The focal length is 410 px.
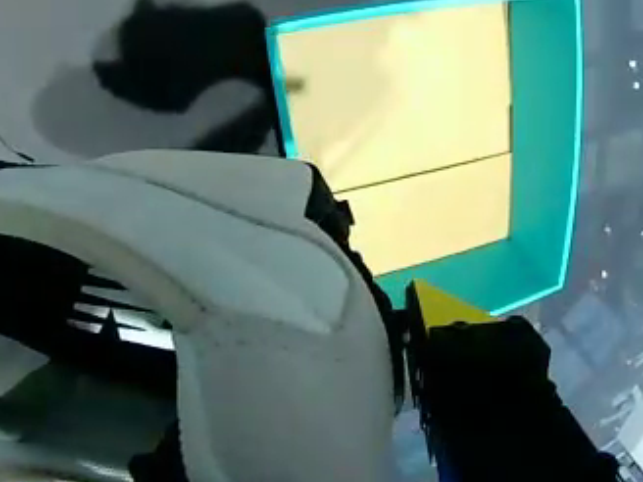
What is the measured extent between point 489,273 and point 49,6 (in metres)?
0.657

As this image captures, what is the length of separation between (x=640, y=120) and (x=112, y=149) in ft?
2.598

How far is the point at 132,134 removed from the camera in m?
0.447

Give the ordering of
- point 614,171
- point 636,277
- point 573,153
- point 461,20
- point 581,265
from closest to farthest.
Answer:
point 573,153, point 461,20, point 614,171, point 581,265, point 636,277

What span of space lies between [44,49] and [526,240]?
679mm

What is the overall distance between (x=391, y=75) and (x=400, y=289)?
0.282 meters

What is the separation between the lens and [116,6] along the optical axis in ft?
1.208

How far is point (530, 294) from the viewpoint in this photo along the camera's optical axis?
48.4 cm

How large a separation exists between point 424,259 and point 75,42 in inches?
21.29

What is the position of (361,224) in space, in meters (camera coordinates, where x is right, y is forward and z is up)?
(0.052, 0.543, 0.022)

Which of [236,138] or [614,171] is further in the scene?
[614,171]

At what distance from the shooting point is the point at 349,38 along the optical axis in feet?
1.361

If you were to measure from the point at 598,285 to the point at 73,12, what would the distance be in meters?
0.986

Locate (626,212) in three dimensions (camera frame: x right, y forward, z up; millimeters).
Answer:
(559, 624, 19)

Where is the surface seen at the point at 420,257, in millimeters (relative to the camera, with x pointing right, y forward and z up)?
(140, 587, -26)

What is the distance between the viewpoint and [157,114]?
439 millimetres

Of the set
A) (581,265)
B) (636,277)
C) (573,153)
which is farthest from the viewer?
(636,277)

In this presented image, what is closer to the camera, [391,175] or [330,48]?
[330,48]

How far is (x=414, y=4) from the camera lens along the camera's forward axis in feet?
0.932

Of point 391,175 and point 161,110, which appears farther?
point 391,175

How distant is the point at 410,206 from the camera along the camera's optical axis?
1.769 feet

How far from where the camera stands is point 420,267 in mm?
585

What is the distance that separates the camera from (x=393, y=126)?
1.564ft
